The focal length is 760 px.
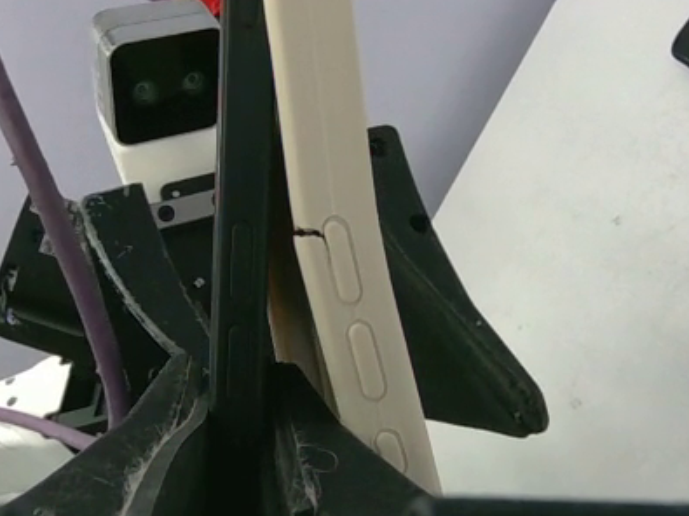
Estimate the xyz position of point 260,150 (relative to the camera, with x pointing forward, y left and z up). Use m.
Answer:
(0.111, 0.013, 0.016)

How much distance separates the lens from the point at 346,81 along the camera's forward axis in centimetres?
10.6

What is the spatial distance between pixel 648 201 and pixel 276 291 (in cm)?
41.4

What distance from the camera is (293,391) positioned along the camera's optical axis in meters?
0.12

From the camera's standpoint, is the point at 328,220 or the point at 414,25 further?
the point at 414,25

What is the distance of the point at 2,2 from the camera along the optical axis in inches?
23.98

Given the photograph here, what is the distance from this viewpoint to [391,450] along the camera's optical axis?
0.11 meters

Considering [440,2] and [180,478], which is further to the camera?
[440,2]

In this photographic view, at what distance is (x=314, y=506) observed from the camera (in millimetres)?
75

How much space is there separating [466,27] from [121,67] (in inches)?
20.87

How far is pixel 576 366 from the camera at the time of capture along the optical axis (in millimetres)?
487

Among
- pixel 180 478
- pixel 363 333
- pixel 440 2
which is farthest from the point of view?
pixel 440 2

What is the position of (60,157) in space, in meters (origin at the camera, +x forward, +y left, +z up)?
(0.666, 0.259, 0.092)

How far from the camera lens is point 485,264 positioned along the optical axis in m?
0.62

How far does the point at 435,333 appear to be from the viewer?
0.23 meters

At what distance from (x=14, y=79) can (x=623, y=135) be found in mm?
487

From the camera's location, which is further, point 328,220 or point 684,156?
point 684,156

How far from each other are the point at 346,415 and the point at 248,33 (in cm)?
5.6

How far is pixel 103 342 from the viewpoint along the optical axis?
0.23m

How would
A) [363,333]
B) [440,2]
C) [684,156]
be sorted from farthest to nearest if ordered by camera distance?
[440,2] > [684,156] > [363,333]

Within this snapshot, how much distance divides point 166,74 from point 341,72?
0.526 ft

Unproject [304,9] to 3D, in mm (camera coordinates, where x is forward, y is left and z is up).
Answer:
(102, 6, 33)

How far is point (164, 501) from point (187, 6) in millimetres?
212
